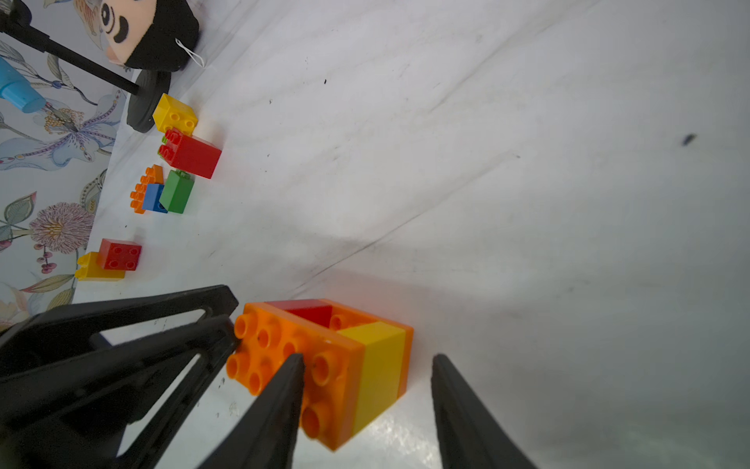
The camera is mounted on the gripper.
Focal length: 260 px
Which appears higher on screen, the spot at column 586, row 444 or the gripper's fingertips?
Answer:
The gripper's fingertips
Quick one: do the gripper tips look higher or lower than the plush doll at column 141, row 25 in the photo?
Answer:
Lower
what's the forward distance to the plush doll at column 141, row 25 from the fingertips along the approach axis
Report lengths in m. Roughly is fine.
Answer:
0.31 meters
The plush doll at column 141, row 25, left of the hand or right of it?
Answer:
Left
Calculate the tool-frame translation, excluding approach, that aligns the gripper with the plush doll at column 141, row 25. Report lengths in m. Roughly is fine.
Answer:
0.27 meters left, 0.15 meters up
